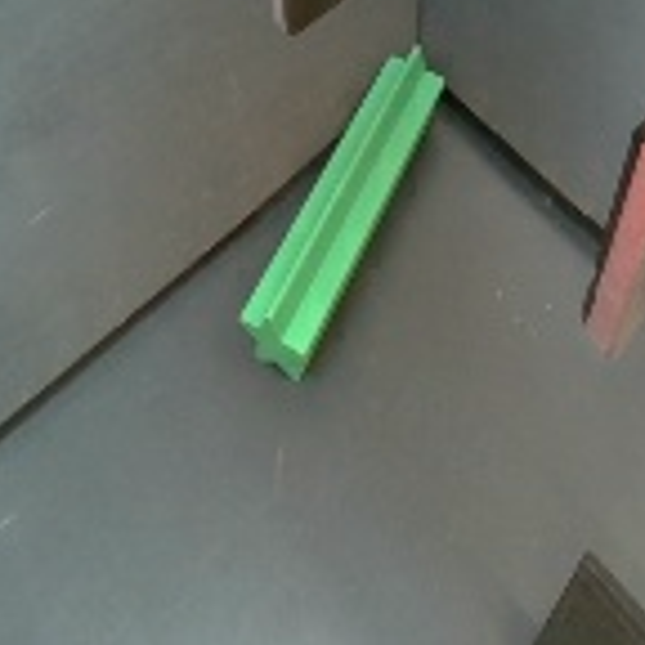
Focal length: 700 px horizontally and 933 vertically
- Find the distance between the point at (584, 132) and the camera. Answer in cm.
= 34.2
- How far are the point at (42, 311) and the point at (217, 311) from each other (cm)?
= 7.7
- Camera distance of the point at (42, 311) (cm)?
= 32.7
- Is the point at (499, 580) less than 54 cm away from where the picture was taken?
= Yes
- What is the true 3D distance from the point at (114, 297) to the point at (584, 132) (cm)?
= 23.8
